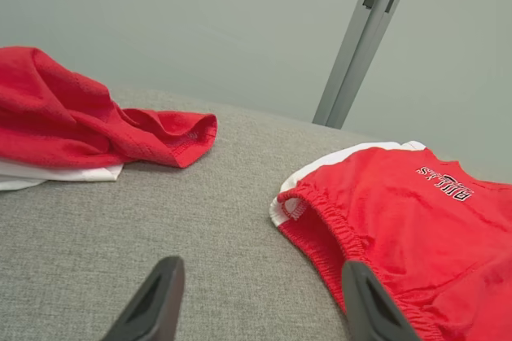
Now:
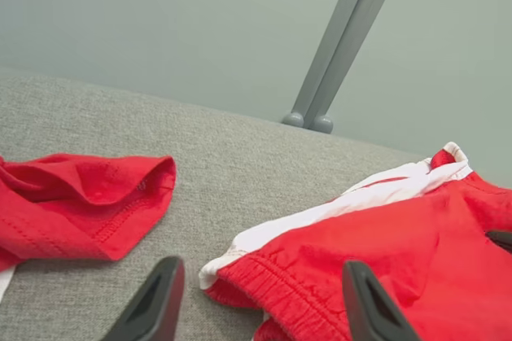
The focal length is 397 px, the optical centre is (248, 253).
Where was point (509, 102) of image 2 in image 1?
[507, 117]
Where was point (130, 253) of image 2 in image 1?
[189, 166]
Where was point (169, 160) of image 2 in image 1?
[212, 117]
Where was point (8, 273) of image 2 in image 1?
[120, 166]
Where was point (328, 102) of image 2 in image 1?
[342, 119]
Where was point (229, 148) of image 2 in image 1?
[254, 125]
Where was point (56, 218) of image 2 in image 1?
[149, 134]
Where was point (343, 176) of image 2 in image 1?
[339, 146]
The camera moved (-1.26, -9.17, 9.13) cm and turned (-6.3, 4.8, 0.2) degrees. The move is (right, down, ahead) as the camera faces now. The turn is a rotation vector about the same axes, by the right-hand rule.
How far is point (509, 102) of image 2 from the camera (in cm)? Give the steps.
Same point in image 1: (507, 117)
Lens distortion: too large to triangulate
Estimated depth ≈ 68.1 cm
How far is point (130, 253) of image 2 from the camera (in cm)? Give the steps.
Same point in image 1: (189, 166)
Lens distortion: small
Corrected for the turn = (189, 166) rotated by (6.3, -4.8, -0.2) degrees = (152, 117)
Parallax in y = 117 - 253 = -136 px
Pixels from centre = 117 - 253 = -136 px
Depth = (focal length × move down - pixels from centre × move ahead) / parallax = (397 × (-9.17) - (-136) × 9.13) / (-136) = (-3640.49 - (-1241.68)) / (-136) = -2398.81 / (-136) = 17.6 cm
